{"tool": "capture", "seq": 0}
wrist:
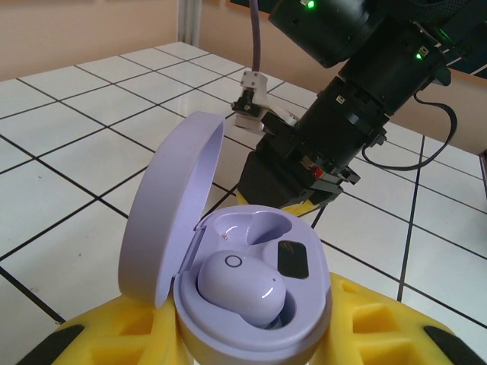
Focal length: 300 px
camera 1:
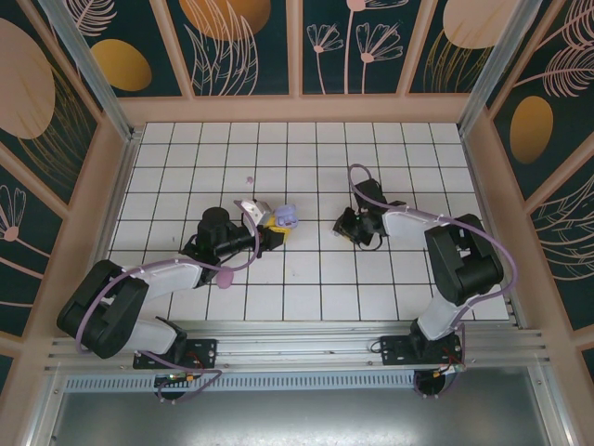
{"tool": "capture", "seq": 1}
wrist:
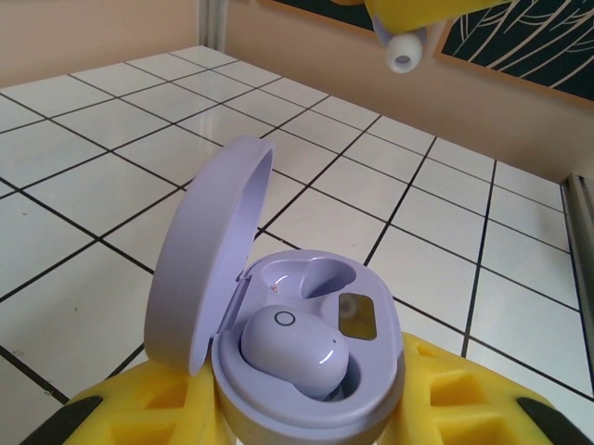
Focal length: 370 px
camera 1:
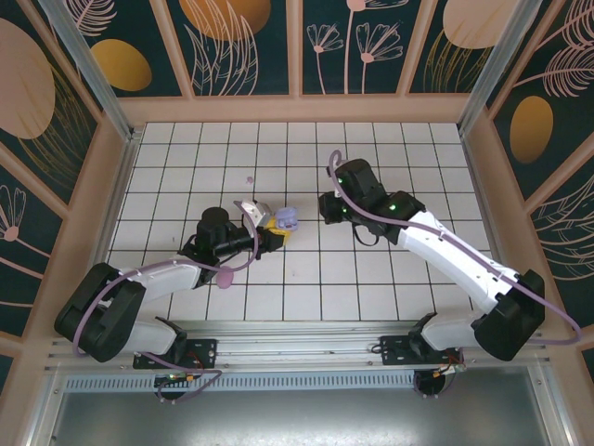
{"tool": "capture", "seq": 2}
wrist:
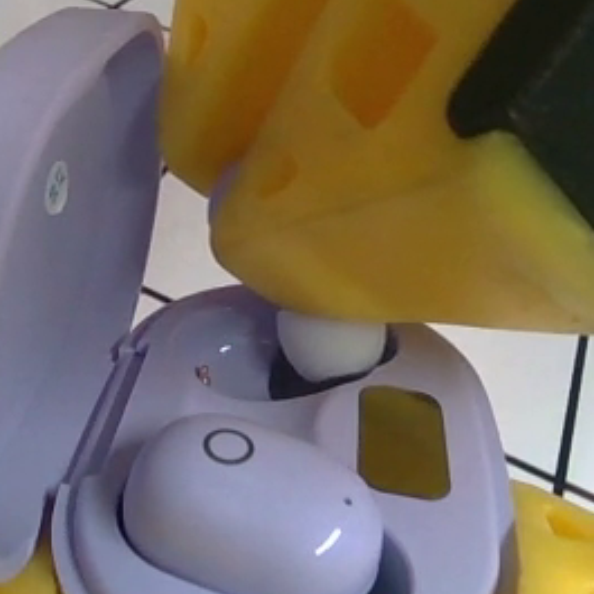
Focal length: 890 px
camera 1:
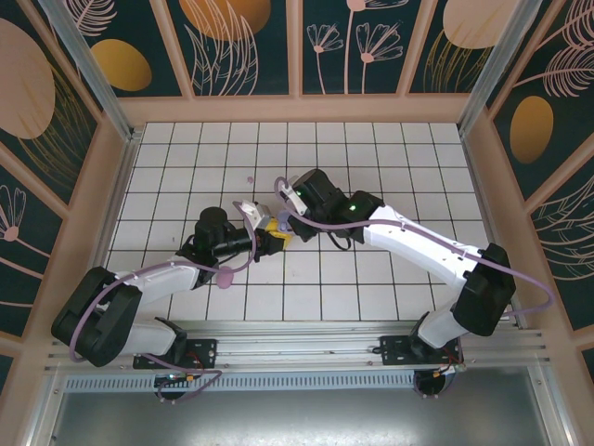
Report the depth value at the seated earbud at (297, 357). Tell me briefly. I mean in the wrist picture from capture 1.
The depth at the seated earbud at (297, 357) is 0.066 metres.
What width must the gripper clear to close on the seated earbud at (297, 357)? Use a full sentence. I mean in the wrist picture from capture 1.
The span of the seated earbud at (297, 357) from edge to edge is 0.014 metres.
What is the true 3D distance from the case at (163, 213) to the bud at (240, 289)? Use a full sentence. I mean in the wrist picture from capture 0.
The distance from the case at (163, 213) to the bud at (240, 289) is 0.025 metres.
